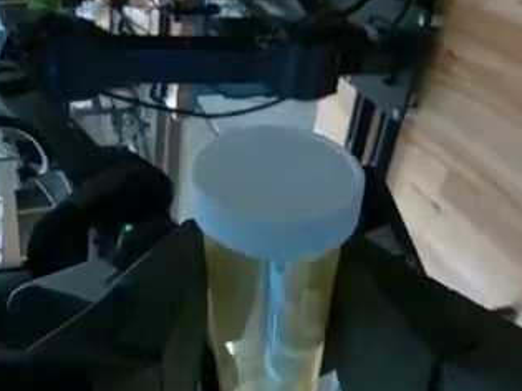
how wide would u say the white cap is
It measures about 2.8 centimeters.
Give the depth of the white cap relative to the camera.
Approximately 8.9 centimeters.
